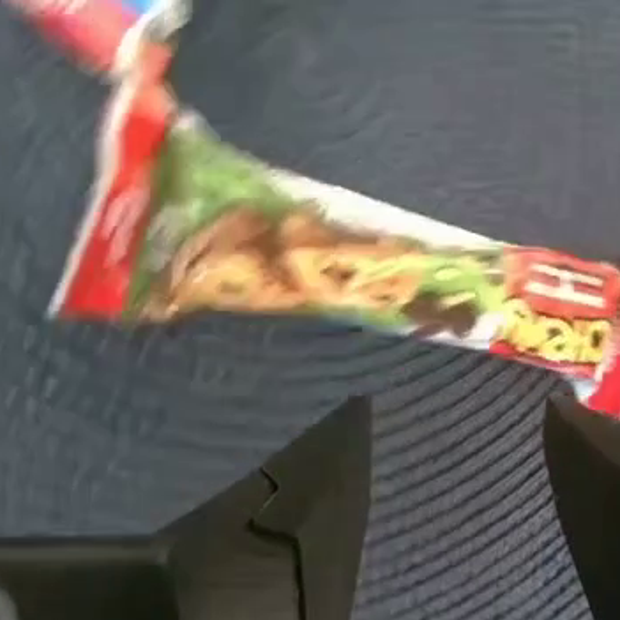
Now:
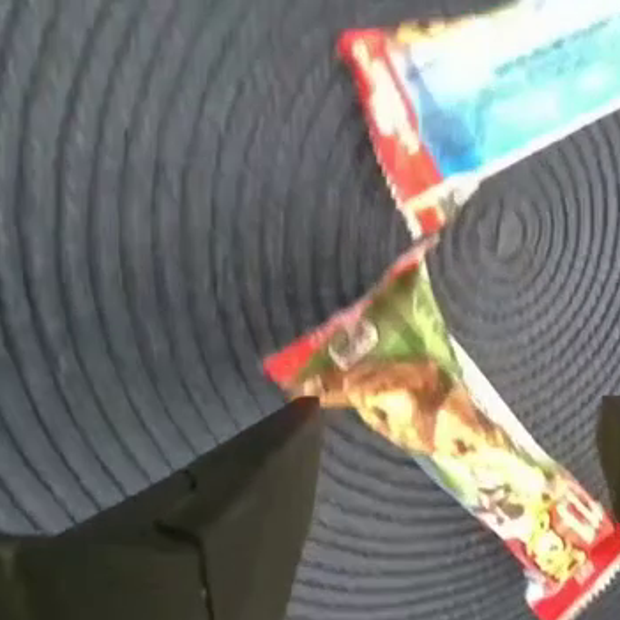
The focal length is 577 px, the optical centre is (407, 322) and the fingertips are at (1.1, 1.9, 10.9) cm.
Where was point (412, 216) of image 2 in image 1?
[126, 77]
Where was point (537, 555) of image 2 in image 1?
[538, 347]
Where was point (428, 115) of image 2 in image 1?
out of view
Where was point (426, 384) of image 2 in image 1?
[254, 231]
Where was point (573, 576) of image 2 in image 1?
[615, 351]
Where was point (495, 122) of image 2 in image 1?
out of view
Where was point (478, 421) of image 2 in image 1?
[339, 239]
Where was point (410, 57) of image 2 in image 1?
out of view
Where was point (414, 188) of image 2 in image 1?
[108, 47]
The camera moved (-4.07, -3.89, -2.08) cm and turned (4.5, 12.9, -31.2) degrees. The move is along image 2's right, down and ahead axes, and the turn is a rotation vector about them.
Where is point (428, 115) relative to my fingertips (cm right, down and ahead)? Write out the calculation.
In image 1: out of view, so can't triangulate
Estimated depth ≈ 11.7 cm
Right of the camera = (x - centre x) * depth / focal length = (428 - 407) * 11.7 / 577 = 0.4 cm
Down from the camera = (y - centre y) * depth / focal length = (115 - 322) * 11.7 / 577 = -4.2 cm
Offset = (right, down, depth) - fingertips = (0.4, -4.2, 11.7) - (1.1, 1.9, 10.9) = (-0.7, -6.1, 0.8) cm
Between the fingers? no
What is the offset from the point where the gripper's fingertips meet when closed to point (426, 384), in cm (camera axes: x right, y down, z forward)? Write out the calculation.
In image 1: (254, 231)
Lens distortion: small
Without the rotation = (254, 231) rotated by (-4.5, -12.9, 31.2) degrees = (178, 164)
Disparity in x = 178 - 426 = -248 px
Pixels from centre = 178 - 407 = -229 px
Depth = (focal length * move right - pixels from centre * move ahead) / disparity = (577 * (-4.07) - (-229) * (-2.08)) / (-248) = (-2348.39 - 476.32) / (-248) = -2824.71 / (-248) = 11.4 cm
Right of the camera = (x - centre x) * depth / focal length = (426 - 407) * 11.4 / 577 = 0.4 cm
Down from the camera = (y - centre y) * depth / focal length = (384 - 322) * 11.4 / 577 = 1.2 cm
Offset = (right, down, depth) - fingertips = (0.4, 1.2, 11.4) - (1.1, 1.9, 10.9) = (-0.7, -0.7, 0.5) cm
Between the fingers? maybe
